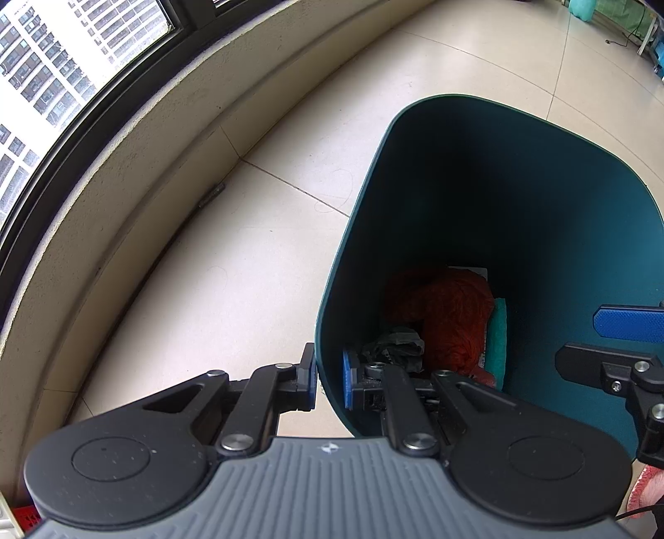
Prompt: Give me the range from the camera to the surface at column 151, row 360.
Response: roughly 45.2 cm

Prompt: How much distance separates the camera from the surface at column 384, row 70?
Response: roughly 58.6 cm

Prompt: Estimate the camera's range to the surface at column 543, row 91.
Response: roughly 52.5 cm

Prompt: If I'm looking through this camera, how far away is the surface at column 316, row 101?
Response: roughly 57.5 cm

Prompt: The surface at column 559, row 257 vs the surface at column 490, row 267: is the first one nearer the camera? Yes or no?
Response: yes

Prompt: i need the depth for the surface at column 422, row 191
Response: roughly 23.8 cm

